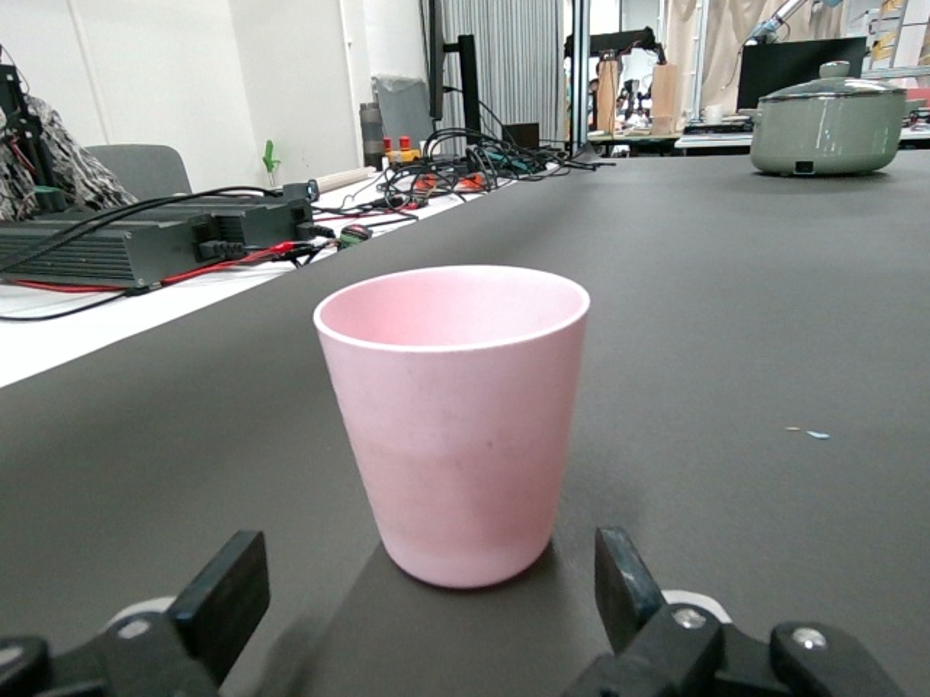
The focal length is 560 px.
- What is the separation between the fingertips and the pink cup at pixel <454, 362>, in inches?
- 2.8 in
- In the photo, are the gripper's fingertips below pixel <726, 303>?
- yes
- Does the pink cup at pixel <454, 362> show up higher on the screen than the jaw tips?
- yes
